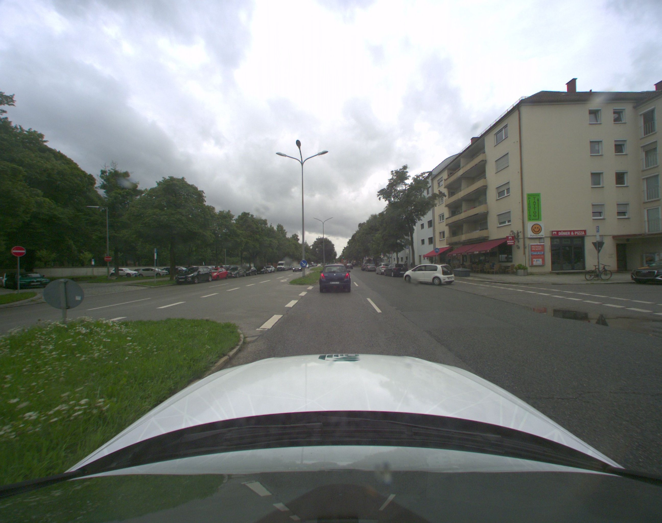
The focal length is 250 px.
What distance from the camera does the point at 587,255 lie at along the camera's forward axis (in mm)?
21282

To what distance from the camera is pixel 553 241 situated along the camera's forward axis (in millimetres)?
26103

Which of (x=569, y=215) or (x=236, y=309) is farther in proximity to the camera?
(x=569, y=215)

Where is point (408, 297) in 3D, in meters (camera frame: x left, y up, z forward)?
(-3.25, -1.64, 11.06)

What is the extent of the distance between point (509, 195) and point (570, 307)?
18.9 metres

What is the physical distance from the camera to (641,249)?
2134 cm

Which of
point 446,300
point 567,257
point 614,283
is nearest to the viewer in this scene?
point 446,300

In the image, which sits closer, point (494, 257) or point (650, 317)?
point (650, 317)

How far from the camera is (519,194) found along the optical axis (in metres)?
22.2

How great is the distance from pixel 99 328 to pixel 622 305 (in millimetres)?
14194

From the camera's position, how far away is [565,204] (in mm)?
21332

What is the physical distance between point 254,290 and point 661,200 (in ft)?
106

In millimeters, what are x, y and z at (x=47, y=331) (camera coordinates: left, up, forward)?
(5288, -1289, 4539)

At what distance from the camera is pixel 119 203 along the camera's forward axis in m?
32.8

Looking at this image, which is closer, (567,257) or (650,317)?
(650,317)

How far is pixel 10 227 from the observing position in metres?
12.9

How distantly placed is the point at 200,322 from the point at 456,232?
3940 cm

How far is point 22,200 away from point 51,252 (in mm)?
40293

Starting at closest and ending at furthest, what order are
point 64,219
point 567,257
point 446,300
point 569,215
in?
point 446,300 < point 569,215 < point 567,257 < point 64,219

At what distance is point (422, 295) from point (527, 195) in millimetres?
17338

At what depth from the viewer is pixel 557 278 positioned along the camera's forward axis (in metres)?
17.9

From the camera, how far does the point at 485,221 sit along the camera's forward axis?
95.6 ft

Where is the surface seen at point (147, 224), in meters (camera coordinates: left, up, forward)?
(17.48, 3.31, 23.05)
